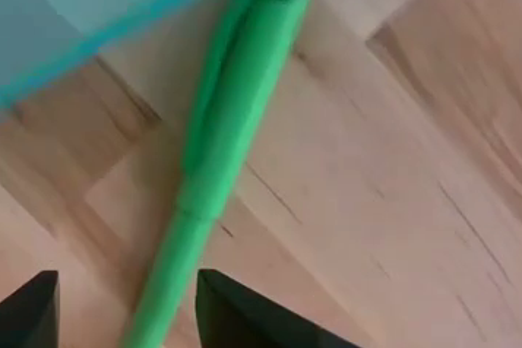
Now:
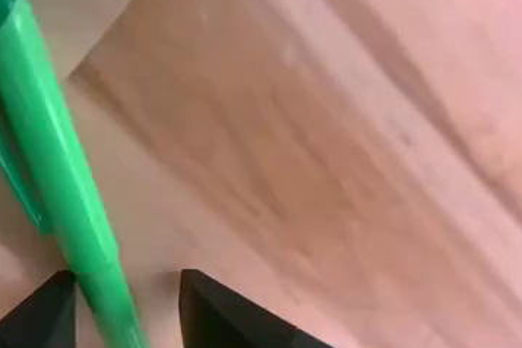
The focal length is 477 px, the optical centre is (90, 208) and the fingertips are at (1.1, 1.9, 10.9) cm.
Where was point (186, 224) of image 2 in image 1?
[448, 184]
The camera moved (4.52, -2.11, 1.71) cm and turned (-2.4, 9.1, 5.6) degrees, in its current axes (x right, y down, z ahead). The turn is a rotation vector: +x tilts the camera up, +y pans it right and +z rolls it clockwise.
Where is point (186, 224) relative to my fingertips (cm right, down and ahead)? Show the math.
Match in image 1: (448, 184)
Lens distortion: small
Corrected for the turn = (448, 184) rotated by (2.4, -9.1, -5.6) degrees = (338, 139)
Shift in x = 338 − 186 = 152 px
Pixels from centre = 338 − 90 = 248 px
Depth = (focal length × move right − pixels from centre × move ahead) ÷ shift = (477 × 4.52 − 248 × 1.71) ÷ 152 = (2156.04 − 424.08) ÷ 152 = 1731.96 ÷ 152 = 11.4 cm
Right of the camera = (x − centre x) × depth ÷ focal length = (186 − 90) × 11.4 ÷ 477 = 2.3 cm
Down from the camera = (y − centre y) × depth ÷ focal length = (224 − 208) × 11.4 ÷ 477 = 0.4 cm
Offset = (right, down, depth) − fingertips = (2.3, 0.4, 11.4) − (1.1, 1.9, 10.9) = (1.2, -1.5, 0.5) cm
Between the fingers? maybe
